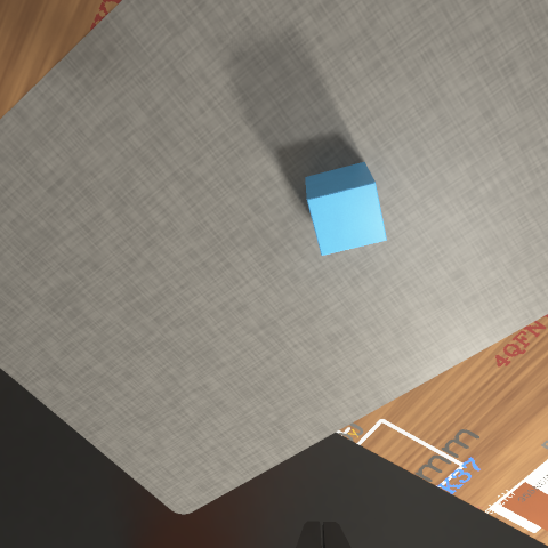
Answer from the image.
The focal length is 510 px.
The separation between the fingertips and the block measures 7.0 inches.
Expressed in the hand's own frame, the displacement to the spot at (153, 162) is 3.6 inches left, 1.7 inches up and 8.7 inches forward.
Compared with the fingertips, the spot at (365, 280) sits off to the side by 1.7 inches right.
The forward distance from the fingertips along the gripper's axis to the spot at (365, 280) is 8.7 inches.
